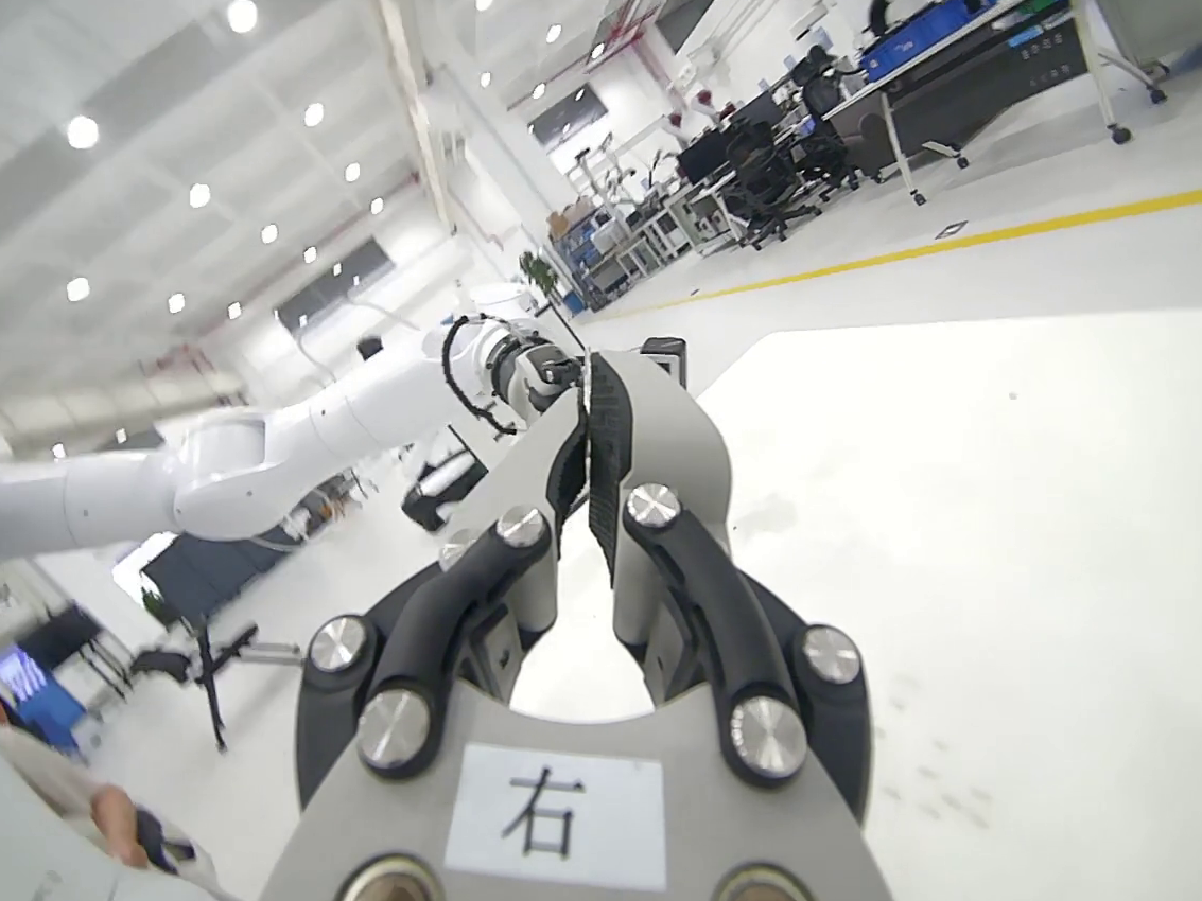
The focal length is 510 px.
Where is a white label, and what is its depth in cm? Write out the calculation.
Position in the image: (534, 814)
Endpoints: (454, 807), (664, 827)
Span in pixels = √((664 − 454)² + (827 − 807)²) = 211 px
True span ≈ 2.2 cm
Distance = focal length × true span / span in pixels = 510 × 2.2 / 211 = 5.3 cm
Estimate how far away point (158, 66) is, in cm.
308.0
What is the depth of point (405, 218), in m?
6.596
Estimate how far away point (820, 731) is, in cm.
6.2
